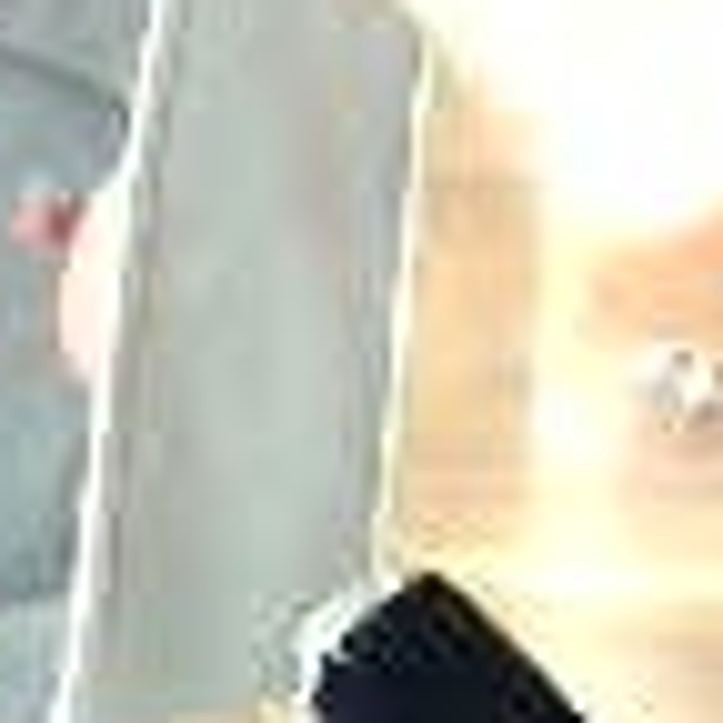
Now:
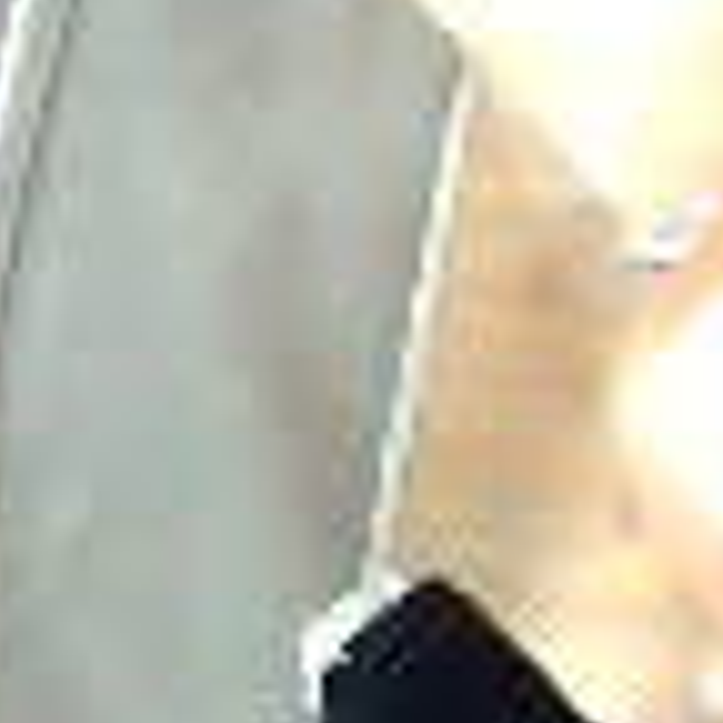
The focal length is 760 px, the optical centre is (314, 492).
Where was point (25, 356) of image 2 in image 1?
[176, 191]
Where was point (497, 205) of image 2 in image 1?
[463, 139]
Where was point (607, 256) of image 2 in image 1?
[543, 159]
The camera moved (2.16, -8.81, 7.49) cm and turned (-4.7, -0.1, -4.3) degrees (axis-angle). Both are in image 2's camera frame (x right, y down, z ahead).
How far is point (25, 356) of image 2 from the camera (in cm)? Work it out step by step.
In image 1: (176, 191)
Lens distortion: too large to triangulate
Depth by eye ≈ 14.2 cm
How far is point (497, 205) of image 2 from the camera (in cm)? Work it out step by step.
In image 1: (463, 139)
Lens distortion: too large to triangulate
Depth by eye ≈ 23.8 cm
